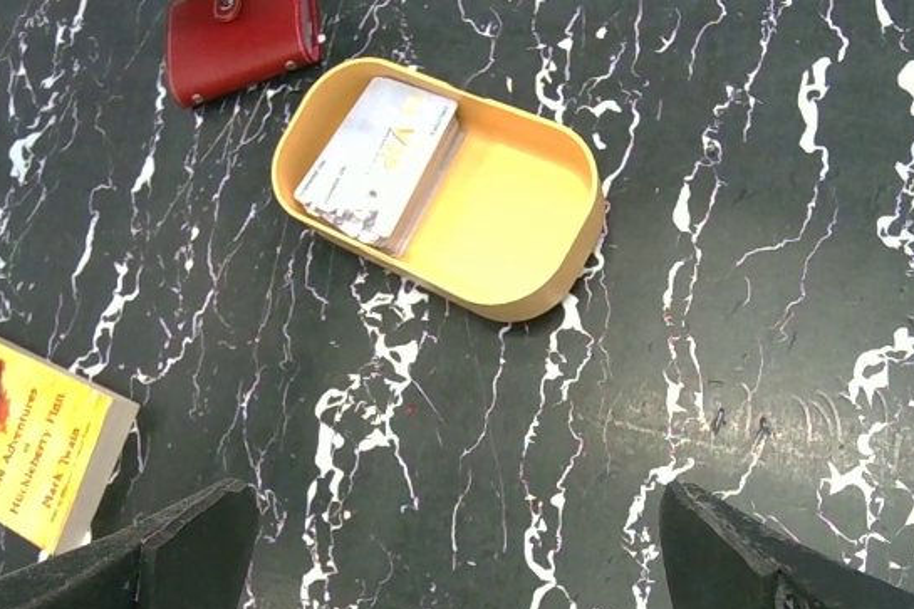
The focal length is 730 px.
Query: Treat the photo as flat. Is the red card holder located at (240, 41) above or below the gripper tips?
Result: above
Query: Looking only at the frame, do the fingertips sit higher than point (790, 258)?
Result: no
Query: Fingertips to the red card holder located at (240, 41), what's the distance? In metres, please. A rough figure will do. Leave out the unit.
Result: 0.45
